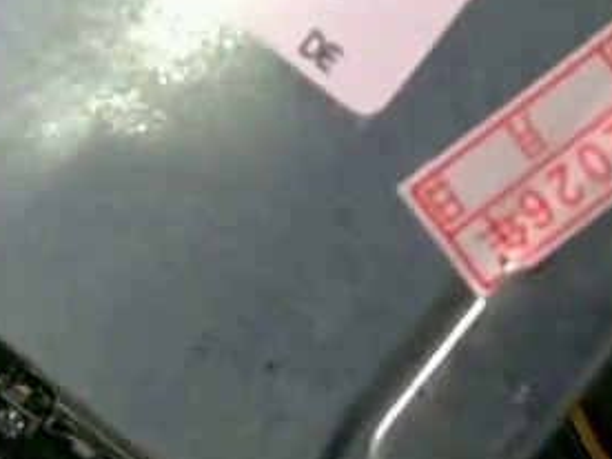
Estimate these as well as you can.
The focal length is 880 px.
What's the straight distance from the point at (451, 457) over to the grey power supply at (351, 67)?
0.019 metres

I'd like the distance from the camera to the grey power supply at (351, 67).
0.041 metres

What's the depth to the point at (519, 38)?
0.041 metres

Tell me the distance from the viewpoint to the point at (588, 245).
0.041 metres

